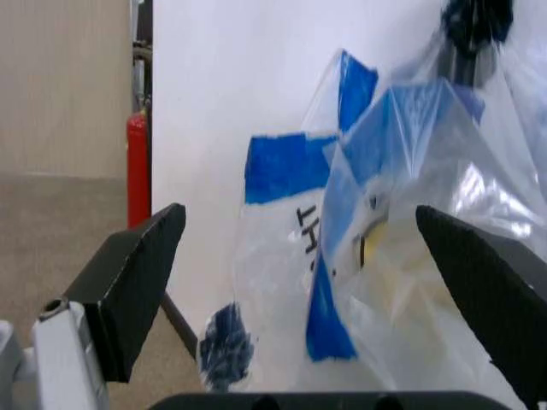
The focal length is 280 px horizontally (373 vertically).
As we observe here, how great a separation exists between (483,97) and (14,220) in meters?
1.570

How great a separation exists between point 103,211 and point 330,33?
4.544 feet

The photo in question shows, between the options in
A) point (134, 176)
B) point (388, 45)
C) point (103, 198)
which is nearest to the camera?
point (388, 45)

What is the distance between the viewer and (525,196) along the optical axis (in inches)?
7.78

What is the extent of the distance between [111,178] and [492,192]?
1931 millimetres

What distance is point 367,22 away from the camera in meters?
0.330

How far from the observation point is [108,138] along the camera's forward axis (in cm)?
170.9

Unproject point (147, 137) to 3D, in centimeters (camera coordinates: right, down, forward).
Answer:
(-39.8, -16.9, 88.5)

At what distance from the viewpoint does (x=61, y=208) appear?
132.7 centimetres

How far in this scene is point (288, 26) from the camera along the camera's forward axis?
16.46 inches

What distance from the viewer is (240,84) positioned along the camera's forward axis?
511mm

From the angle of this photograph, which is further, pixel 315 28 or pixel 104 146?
pixel 104 146

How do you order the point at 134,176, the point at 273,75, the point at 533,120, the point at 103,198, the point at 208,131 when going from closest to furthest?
the point at 533,120 < the point at 273,75 < the point at 208,131 < the point at 134,176 < the point at 103,198

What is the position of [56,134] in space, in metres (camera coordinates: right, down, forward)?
(-1.218, -0.311, 1.552)

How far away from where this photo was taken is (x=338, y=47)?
361 millimetres

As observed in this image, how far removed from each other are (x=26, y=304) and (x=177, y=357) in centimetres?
46.9

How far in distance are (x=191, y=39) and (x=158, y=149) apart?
0.286 metres

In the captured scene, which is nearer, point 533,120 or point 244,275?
point 533,120

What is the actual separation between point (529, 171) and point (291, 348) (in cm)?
30.0

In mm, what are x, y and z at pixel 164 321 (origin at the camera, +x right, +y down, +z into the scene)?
(-322, 257, 829)

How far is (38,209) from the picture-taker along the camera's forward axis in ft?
4.190

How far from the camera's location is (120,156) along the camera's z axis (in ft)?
5.772
